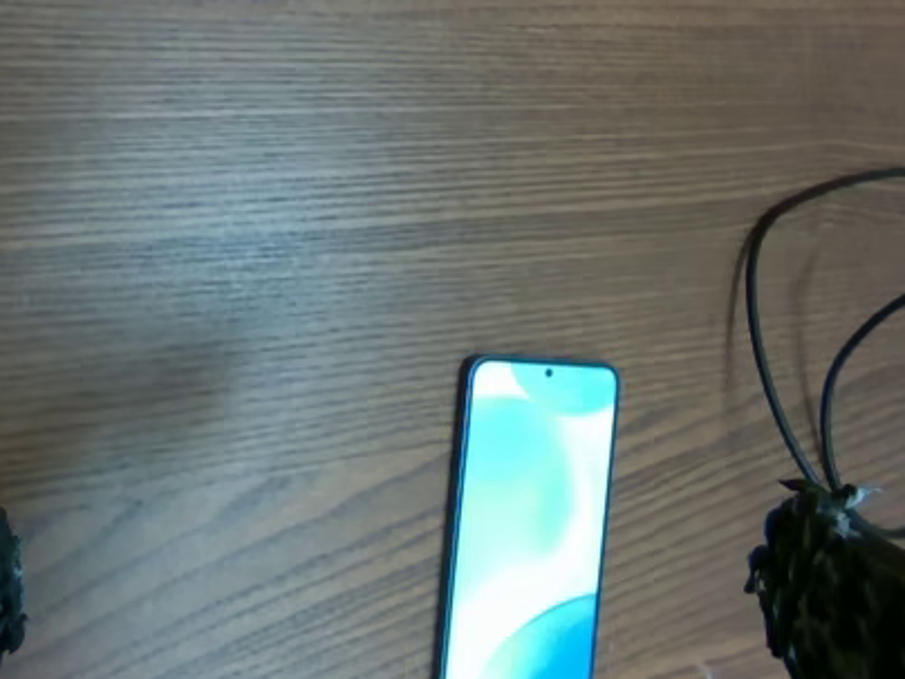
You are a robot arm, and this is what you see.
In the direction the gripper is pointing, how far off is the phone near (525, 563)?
0.153 metres

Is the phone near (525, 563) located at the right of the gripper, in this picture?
yep

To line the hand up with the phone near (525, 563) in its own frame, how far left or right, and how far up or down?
right: 0.066 metres, then down: 0.166 metres

